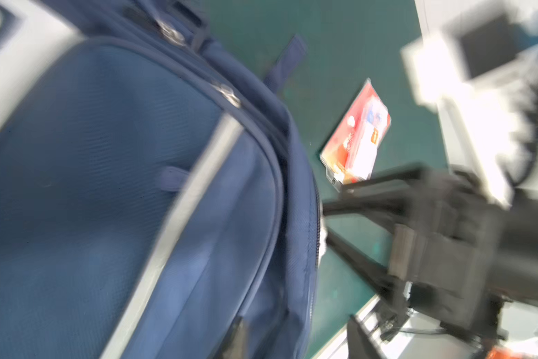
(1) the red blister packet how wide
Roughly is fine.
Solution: roughly 3 in
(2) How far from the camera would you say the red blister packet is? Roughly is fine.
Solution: roughly 14 in
